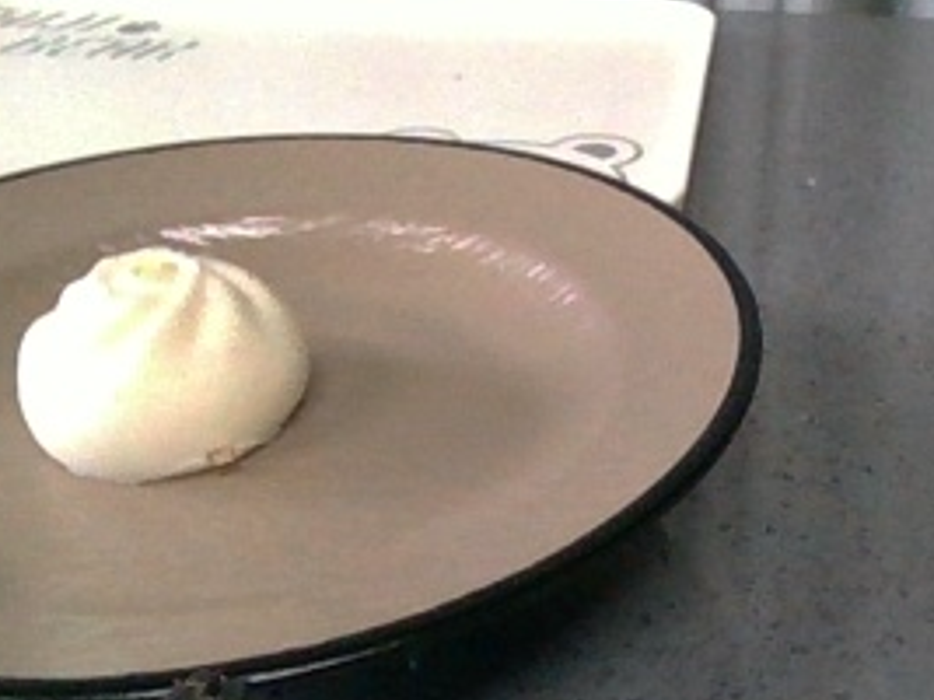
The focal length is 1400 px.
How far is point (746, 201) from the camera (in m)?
0.491
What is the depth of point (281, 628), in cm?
21.0
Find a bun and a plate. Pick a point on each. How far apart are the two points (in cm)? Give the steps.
Bun: at (169, 362), depth ≈ 27.4 cm
Plate: at (505, 369), depth ≈ 32.1 cm
Gap in the image plane ≈ 6.1 cm
Depth gap = 32.1 - 27.4 = 4.7 cm
Distance = sqrt(gap in the image plane^2 + depth gap^2) = sqrt(6.1^2 + 4.7^2) = 7.7 cm
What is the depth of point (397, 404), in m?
0.314
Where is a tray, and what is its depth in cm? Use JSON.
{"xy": [362, 71], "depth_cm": 60.4}
